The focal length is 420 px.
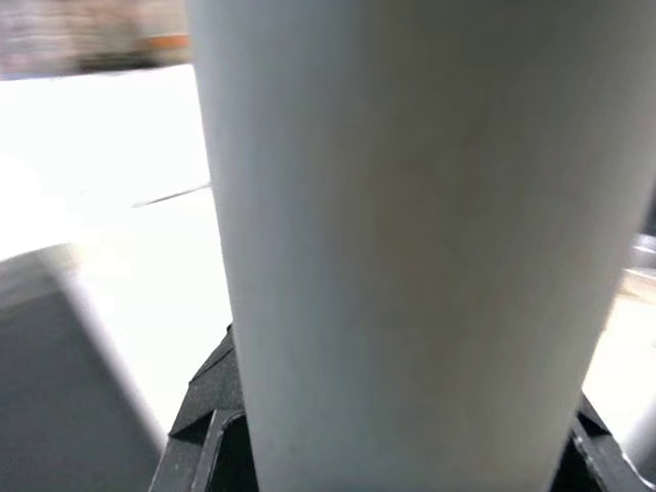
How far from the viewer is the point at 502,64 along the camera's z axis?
0.119 ft

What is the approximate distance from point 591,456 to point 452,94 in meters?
0.058

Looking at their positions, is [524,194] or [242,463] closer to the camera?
[524,194]

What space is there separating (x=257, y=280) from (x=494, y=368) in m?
0.030

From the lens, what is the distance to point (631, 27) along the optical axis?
0.118 feet

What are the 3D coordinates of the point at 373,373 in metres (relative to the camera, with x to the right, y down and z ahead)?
(0.005, 0.016, 0.051)

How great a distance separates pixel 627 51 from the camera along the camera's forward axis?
37 millimetres

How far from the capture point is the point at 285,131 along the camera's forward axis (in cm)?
4.1

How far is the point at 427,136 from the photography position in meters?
0.039

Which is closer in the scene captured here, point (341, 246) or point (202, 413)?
point (341, 246)

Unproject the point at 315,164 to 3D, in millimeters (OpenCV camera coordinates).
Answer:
(-2, -8, 41)

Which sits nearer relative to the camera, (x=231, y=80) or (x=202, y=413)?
(x=231, y=80)

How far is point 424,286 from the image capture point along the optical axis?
4.5 centimetres

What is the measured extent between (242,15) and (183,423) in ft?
0.189

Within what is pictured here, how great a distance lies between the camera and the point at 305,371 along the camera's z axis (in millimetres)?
52

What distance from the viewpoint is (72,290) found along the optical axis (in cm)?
34.4

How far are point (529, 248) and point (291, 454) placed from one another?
0.042m

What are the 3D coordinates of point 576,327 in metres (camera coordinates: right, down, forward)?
(0.029, 0.010, 0.050)

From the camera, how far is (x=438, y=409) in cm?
5.3

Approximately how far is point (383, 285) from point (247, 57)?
1.05 inches
